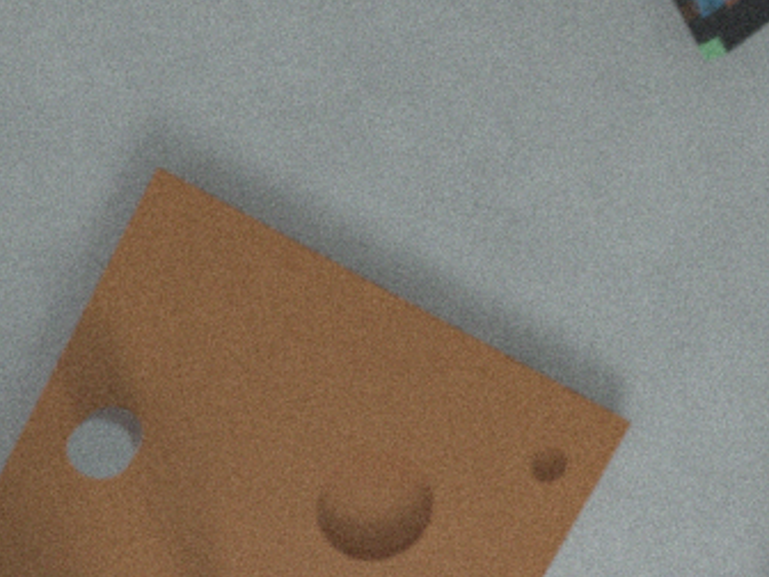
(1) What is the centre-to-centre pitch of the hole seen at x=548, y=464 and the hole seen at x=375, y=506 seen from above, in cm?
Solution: 8 centimeters.
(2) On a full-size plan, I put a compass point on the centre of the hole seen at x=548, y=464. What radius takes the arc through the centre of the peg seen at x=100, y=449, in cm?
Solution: 18 centimeters.
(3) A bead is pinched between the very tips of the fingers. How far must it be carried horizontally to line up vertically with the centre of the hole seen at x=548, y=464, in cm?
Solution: 10 centimeters.
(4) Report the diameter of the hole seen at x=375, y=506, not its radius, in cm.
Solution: 5 centimeters.
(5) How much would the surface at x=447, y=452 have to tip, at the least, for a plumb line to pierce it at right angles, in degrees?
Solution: 0°.
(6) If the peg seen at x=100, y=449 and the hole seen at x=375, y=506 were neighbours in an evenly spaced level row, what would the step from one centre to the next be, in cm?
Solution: 11 centimeters.
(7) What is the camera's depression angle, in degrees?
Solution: 81°.
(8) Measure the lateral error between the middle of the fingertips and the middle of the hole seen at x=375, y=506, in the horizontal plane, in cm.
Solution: 6 centimeters.
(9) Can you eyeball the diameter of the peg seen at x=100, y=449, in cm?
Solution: 2 centimeters.
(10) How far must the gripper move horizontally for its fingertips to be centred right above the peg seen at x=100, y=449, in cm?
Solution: 9 centimeters.
